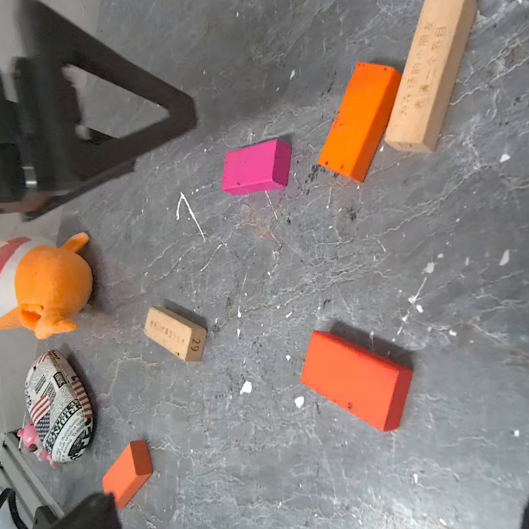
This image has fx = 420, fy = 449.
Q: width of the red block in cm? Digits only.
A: 3.2
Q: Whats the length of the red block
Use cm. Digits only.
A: 6.1
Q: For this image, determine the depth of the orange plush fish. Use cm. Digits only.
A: 46.9
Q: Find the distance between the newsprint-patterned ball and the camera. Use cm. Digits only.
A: 44.9
